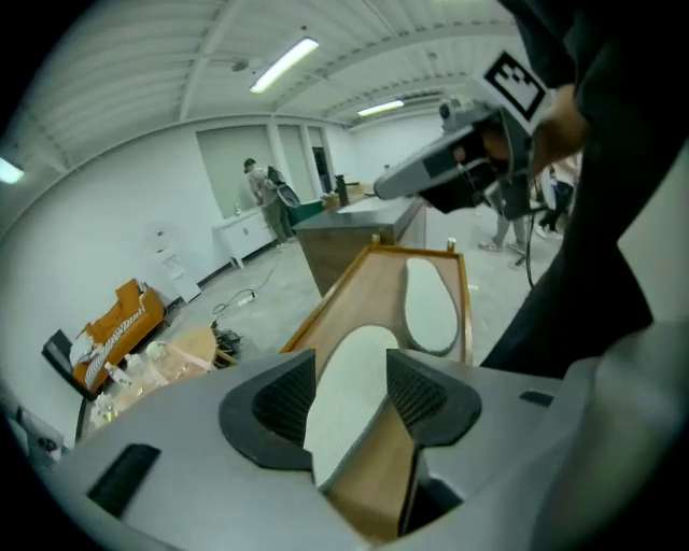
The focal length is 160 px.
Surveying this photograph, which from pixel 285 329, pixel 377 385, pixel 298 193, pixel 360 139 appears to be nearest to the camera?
pixel 377 385

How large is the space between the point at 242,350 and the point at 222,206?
2565mm

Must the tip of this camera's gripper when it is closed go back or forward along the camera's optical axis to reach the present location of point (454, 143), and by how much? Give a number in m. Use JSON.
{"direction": "back", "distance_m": 0.019}

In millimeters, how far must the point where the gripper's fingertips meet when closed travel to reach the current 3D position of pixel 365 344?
146

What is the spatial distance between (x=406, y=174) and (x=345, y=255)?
21.32 inches

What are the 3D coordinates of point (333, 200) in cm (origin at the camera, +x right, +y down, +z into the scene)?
(-35.8, -170.6, 366.0)

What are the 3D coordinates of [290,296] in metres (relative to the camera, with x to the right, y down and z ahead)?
(-0.562, 0.233, 1.513)

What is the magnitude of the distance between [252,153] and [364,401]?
12.786 ft

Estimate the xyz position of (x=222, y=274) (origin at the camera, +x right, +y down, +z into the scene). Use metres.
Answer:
(-2.114, 0.042, 2.333)

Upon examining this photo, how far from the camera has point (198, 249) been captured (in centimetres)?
206.7

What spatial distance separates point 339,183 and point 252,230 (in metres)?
2.202

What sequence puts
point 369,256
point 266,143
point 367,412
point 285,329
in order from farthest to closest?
point 266,143
point 285,329
point 369,256
point 367,412

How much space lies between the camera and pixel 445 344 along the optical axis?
21.5cm

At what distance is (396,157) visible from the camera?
4073 mm

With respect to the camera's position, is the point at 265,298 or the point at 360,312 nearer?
the point at 360,312

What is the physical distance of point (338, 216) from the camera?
691 millimetres

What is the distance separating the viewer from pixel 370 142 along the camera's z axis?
407.4 centimetres

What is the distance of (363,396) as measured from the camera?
176 millimetres

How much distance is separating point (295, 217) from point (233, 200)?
1.222 metres

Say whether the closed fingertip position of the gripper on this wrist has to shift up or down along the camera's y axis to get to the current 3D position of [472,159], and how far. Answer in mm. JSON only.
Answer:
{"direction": "up", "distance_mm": 143}

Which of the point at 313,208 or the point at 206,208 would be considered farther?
the point at 313,208

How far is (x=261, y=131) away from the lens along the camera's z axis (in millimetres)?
2465

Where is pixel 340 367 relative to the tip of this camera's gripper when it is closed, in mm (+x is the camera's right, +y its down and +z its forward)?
(-19, 84, 104)

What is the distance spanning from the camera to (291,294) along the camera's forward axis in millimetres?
1545

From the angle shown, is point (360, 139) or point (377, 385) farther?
point (360, 139)

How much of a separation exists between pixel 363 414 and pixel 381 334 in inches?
4.93

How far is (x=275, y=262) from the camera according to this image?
2.272m
